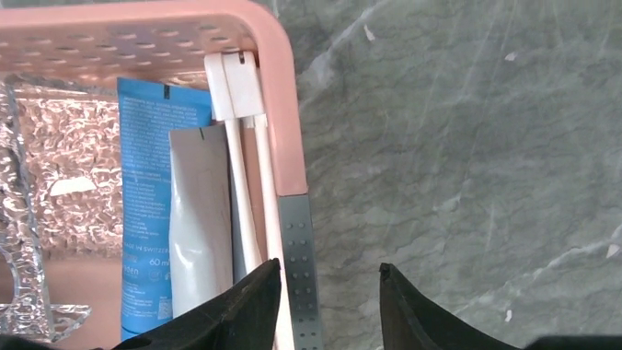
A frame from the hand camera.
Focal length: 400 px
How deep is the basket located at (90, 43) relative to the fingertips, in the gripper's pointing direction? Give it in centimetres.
Along where the gripper points, the separation between its tips and the basket located at (90, 43) is 6.2 cm.
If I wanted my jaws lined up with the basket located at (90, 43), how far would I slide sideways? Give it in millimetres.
For the fingers to line up with the basket located at (90, 43), the hand should shift 88 mm to the left.
